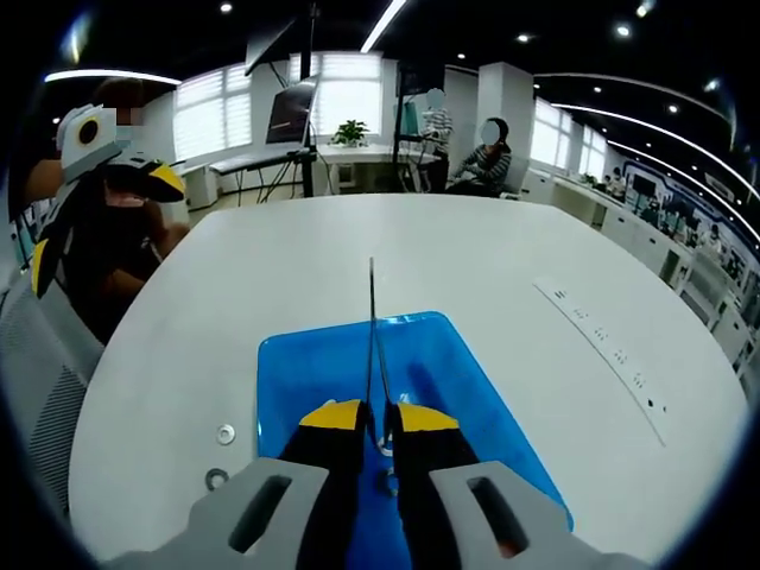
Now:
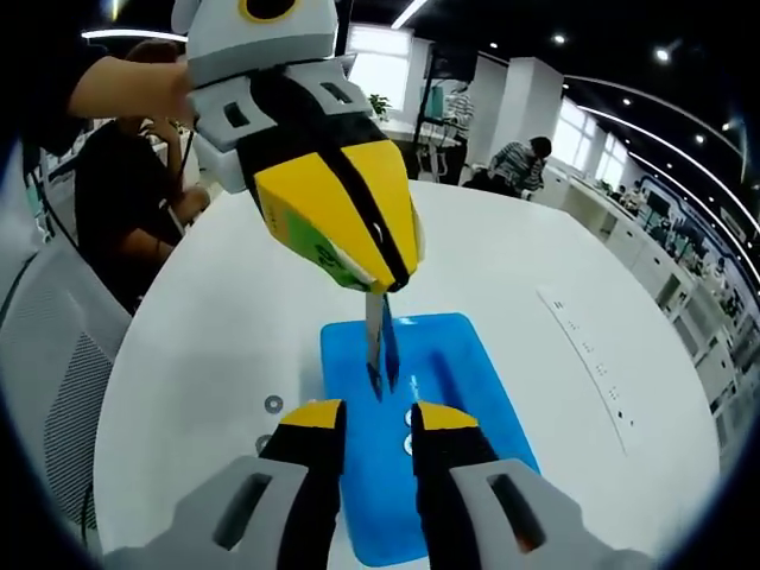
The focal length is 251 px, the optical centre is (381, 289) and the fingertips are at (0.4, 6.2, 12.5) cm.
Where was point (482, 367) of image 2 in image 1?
[466, 365]
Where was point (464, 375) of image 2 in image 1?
[448, 378]
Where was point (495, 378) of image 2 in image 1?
[483, 376]
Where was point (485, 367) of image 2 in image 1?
[470, 366]
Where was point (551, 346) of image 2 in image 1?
[558, 338]
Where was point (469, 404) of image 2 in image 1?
[451, 404]
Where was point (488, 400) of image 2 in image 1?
[475, 399]
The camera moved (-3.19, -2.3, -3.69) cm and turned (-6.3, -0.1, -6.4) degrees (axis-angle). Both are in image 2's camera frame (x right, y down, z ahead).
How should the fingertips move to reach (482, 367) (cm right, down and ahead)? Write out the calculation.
Match in image 1: (466, 365)
Lens distortion: too large to triangulate
Depth by eye ~ 17.8 cm
Right of the camera ~ 7.8 cm
Down from the camera ~ 6.1 cm
From the fingertips = (right, down, depth) - fingertips = (7.8, 6.1, 17.8) - (0.4, 6.2, 12.5) = (7.4, -0.1, 5.3) cm
If I closed now, would that point be between the fingertips? no
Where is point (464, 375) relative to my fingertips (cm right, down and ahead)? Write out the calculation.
Match in image 1: (448, 378)
Lens distortion: too large to triangulate
Depth by eye ~ 19.7 cm
Right of the camera ~ 7.1 cm
Down from the camera ~ 7.4 cm
From the fingertips = (right, down, depth) - fingertips = (7.1, 7.4, 19.7) - (0.4, 6.2, 12.5) = (6.7, 1.2, 7.2) cm
If I closed now, would that point be between the fingertips? no
